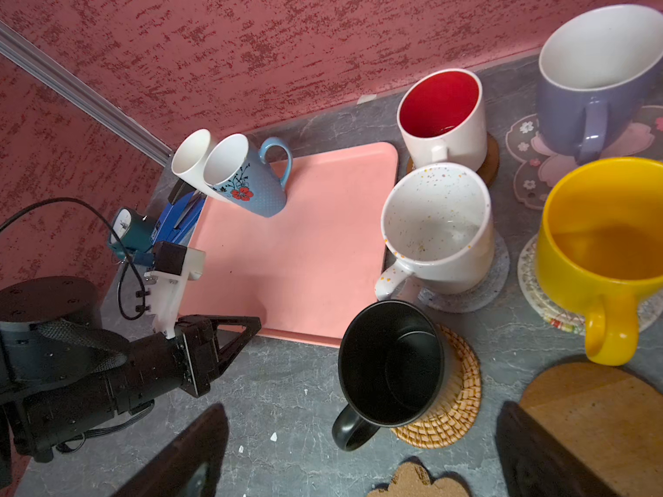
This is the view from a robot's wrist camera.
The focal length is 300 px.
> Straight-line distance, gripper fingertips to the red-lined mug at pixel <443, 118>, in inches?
13.2in
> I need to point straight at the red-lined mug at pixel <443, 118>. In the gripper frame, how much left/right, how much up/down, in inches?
right by 4.1in; up by 2.6in
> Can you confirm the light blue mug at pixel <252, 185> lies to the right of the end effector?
no
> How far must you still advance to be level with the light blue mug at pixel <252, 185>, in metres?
0.338m
